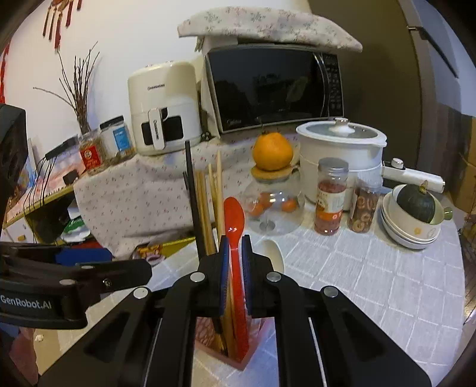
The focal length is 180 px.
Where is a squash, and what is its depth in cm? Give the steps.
Pixel: (271, 149)
Endpoints: (252, 151), (292, 151)
Apparent span = 292 - 252 = 40 px
Physical span ≈ 7.6 cm
Depth = focal length * physical span / apparent span = 180 * 7.6 / 40 = 34.2 cm
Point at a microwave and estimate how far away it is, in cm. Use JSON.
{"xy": [260, 85], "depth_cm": 44.1}
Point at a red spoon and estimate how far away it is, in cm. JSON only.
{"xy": [242, 344], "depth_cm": 13.7}
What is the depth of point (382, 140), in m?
0.280
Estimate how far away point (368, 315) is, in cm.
17.2
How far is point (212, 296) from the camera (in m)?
0.070
